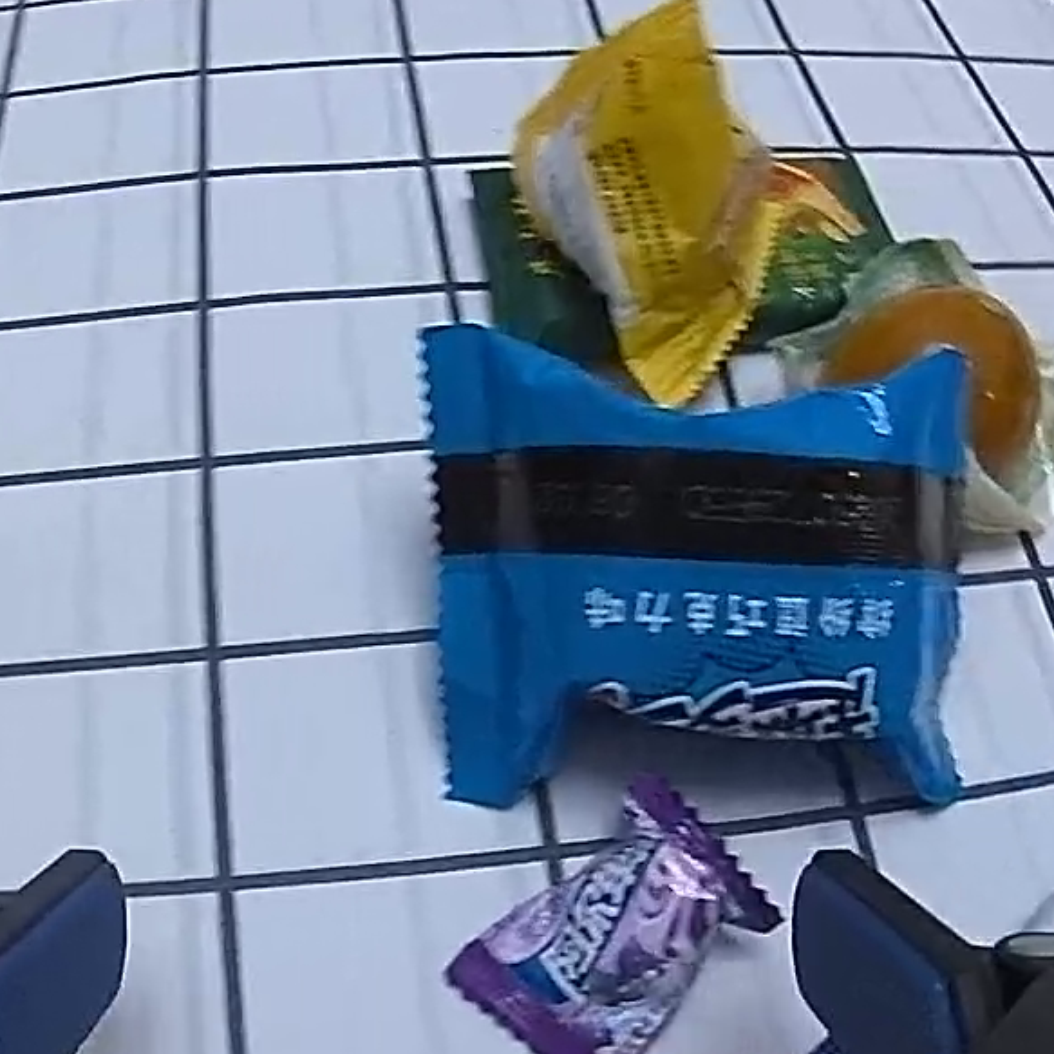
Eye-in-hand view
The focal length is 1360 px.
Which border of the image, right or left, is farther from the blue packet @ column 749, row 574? left
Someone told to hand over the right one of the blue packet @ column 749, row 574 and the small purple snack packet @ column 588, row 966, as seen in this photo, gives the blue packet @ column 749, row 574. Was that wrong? no
